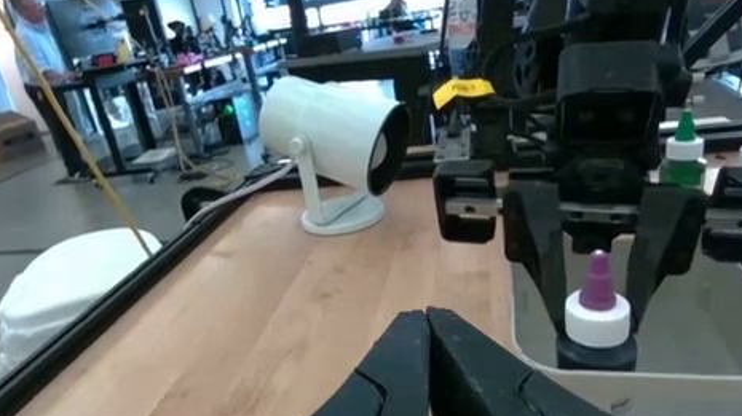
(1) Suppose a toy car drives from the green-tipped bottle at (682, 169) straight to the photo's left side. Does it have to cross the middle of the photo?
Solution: Yes
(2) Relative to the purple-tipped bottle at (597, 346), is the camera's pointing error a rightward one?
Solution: No
